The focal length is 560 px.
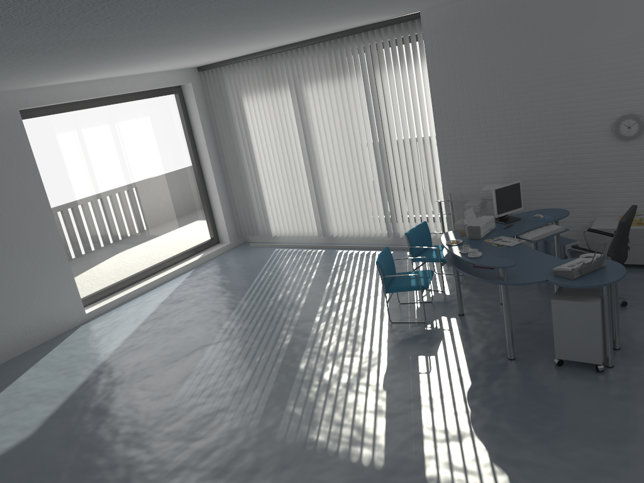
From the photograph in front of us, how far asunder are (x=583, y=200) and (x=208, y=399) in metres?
4.86

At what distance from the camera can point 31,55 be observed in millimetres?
4254

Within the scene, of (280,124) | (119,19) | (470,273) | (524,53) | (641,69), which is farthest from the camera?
(280,124)

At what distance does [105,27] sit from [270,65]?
5152 millimetres

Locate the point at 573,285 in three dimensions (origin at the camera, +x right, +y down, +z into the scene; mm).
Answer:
(1948, 338, 4314)

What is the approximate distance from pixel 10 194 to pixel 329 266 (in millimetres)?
4302

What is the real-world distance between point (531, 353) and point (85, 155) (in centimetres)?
664

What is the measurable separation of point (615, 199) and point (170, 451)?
5492 mm

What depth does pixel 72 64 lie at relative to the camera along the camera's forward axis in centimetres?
542

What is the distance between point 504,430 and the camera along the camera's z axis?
4004 millimetres

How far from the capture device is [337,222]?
8929 mm

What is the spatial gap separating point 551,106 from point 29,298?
6914mm

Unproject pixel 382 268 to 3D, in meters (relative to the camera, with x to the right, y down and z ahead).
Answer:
(0.63, 0.28, 5.87)

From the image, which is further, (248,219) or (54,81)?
(248,219)

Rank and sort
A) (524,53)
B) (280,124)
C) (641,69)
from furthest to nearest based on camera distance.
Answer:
(280,124)
(524,53)
(641,69)

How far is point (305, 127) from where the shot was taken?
28.6 feet

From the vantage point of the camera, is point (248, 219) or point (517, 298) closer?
point (517, 298)

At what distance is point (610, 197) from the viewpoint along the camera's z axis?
256 inches

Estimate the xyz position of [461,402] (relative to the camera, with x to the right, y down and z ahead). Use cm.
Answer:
(110, 127, 442)

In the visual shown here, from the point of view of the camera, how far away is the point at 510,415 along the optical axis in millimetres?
4152

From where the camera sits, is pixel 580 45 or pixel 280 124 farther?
pixel 280 124

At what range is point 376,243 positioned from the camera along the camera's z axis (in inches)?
347

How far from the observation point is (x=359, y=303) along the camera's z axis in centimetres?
669
